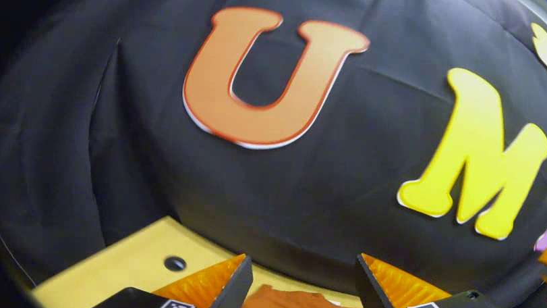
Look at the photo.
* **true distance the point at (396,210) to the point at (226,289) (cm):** 29.9
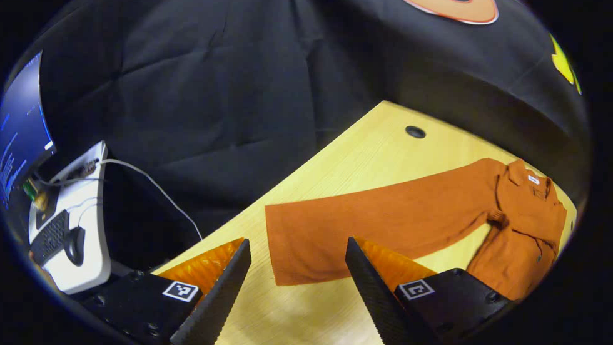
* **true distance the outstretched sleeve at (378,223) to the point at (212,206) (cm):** 69.3
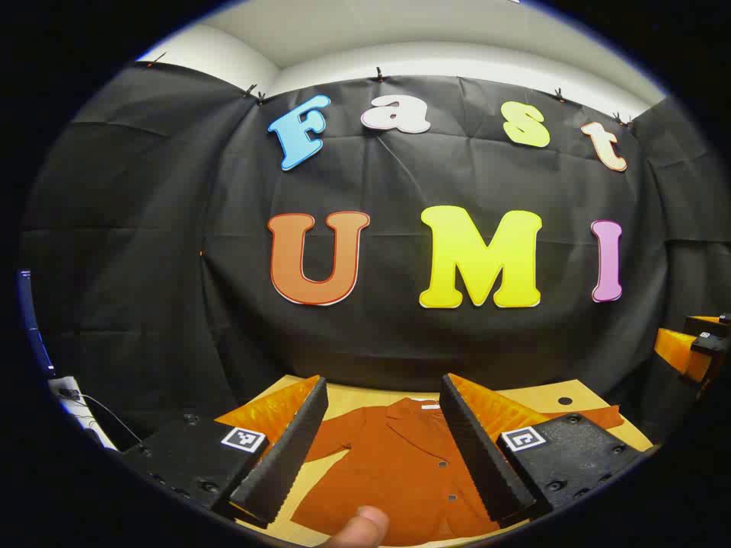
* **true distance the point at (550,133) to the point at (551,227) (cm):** 43.1
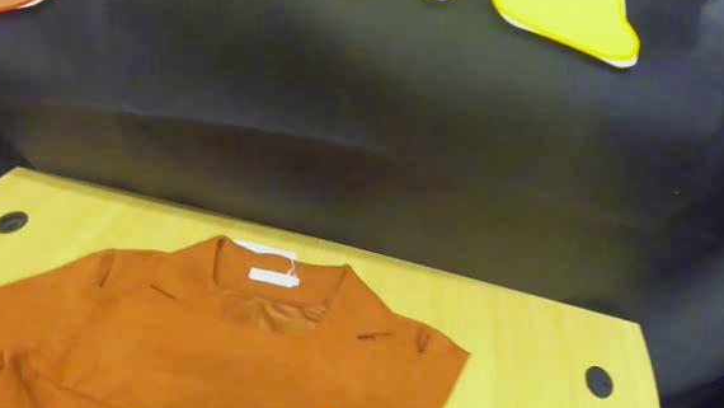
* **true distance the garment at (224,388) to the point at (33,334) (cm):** 20.8
